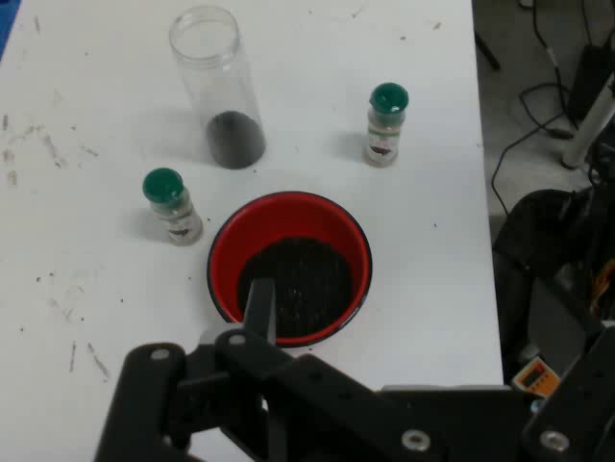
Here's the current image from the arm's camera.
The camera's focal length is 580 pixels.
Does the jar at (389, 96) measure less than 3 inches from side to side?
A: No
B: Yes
B
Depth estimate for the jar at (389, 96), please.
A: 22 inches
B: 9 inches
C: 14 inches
A
